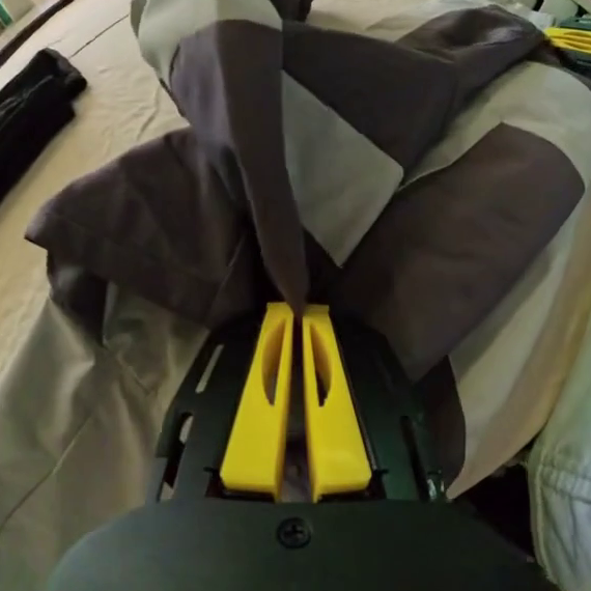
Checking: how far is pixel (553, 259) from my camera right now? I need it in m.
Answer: 0.160 metres
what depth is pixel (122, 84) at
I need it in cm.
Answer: 27.8 centimetres
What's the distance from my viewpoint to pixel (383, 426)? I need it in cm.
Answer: 7.1 centimetres
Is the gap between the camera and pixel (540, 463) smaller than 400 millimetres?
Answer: Yes
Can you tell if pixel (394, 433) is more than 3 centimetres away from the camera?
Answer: Yes
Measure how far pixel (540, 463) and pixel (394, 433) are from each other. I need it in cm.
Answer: 19.3 centimetres
